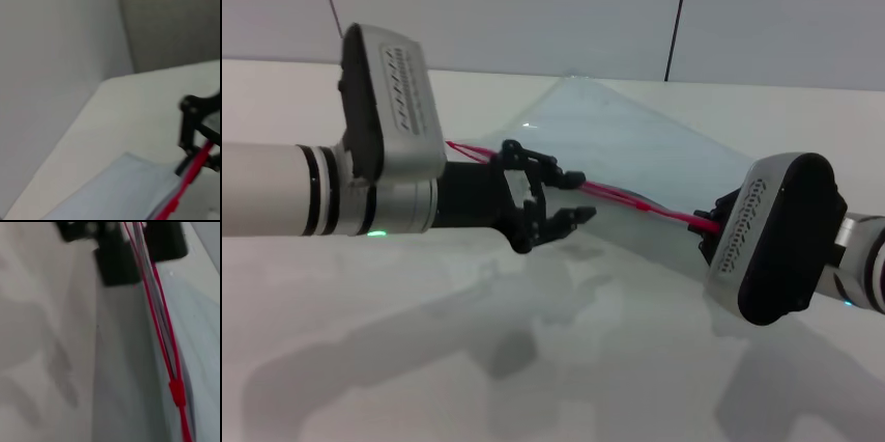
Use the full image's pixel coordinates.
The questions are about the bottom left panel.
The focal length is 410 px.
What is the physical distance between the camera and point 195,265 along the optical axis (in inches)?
18.22

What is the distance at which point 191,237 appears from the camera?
49.6cm

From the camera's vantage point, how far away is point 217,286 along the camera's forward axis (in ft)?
1.537

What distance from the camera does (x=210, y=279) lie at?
468 mm

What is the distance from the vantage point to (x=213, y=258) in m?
0.492
